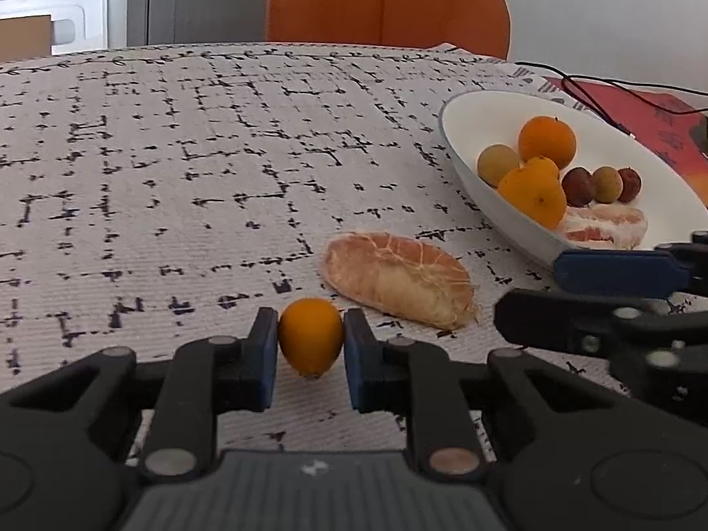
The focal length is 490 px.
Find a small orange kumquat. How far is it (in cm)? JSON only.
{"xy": [311, 336], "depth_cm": 13.8}
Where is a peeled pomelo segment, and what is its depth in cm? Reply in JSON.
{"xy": [400, 278], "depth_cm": 19.8}
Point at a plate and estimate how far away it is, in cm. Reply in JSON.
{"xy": [473, 116], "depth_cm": 31.1}
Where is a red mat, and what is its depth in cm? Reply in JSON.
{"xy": [664, 143], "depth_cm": 47.0}
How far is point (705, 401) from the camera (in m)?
0.077
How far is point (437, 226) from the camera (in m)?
0.254
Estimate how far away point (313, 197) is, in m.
0.253
